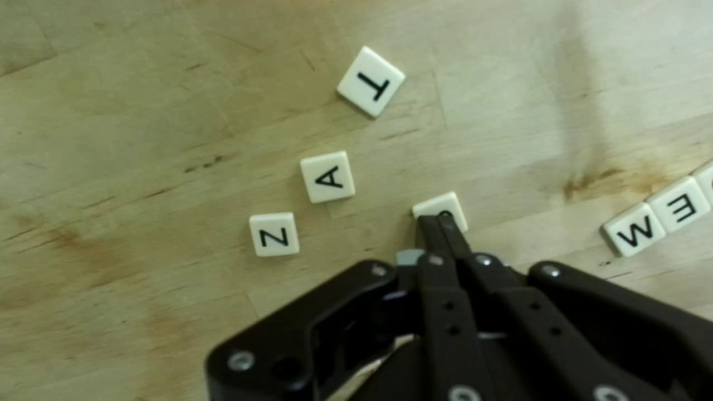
In camera coordinates, the tile @ column 328, row 177 has a depth of 164 mm.
Measured in 3D, the distance from the tile @ column 328, row 177 to point column 325, row 40 is 51 mm.
From the viewpoint of this photo, point column 167, row 280 is 190 mm away.
The real-world distance between point column 561, row 200 and point column 562, row 228 is approximately 14 mm.
Comparing point column 561, row 200 and point column 233, row 318, the smaller distance from the camera belongs to point column 561, row 200.
